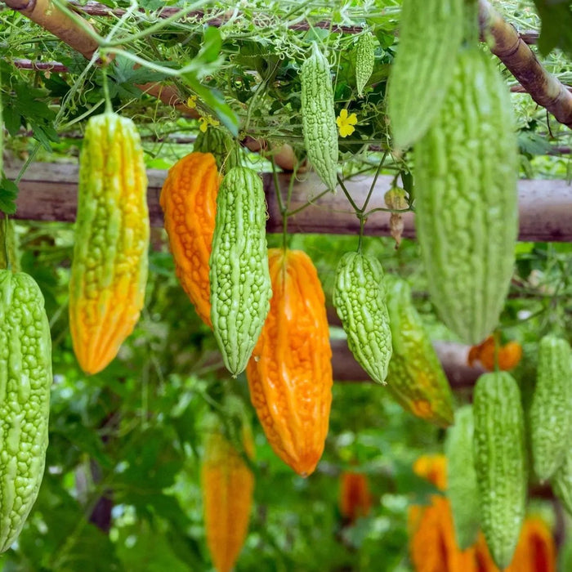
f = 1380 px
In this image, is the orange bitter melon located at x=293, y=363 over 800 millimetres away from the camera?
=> Yes.
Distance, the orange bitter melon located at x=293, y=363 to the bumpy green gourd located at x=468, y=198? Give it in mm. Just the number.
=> 433
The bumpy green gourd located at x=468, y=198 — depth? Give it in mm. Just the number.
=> 839
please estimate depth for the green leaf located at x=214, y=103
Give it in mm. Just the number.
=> 898
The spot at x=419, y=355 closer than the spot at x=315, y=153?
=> No.
